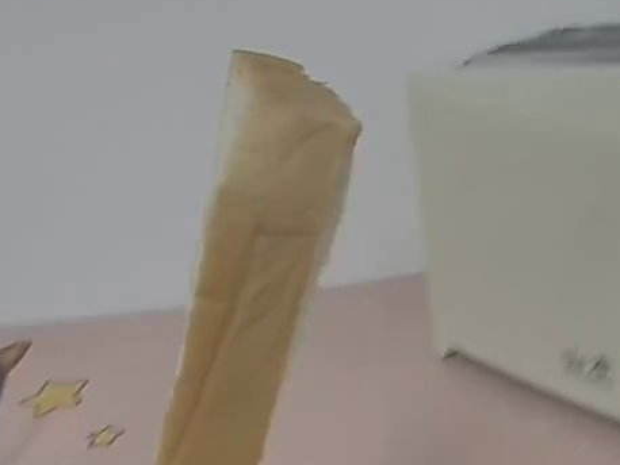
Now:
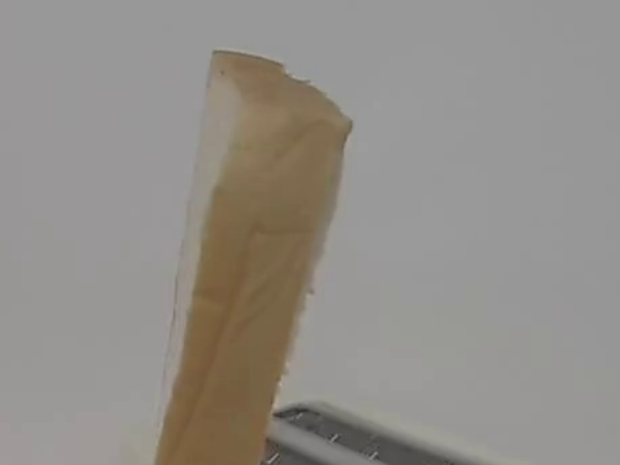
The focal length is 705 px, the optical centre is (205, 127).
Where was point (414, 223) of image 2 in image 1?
out of view
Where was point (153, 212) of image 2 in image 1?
out of view
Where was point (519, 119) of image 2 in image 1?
out of view
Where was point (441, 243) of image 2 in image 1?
out of view
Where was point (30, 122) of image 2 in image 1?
out of view
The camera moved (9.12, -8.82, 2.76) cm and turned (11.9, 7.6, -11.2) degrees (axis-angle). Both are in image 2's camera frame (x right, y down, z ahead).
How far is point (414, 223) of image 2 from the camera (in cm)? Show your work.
Same point in image 1: out of view, so can't triangulate
Estimated depth ≈ 42.6 cm
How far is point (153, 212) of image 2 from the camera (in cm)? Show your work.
Same point in image 1: out of view, so can't triangulate
Estimated depth ≈ 43.6 cm
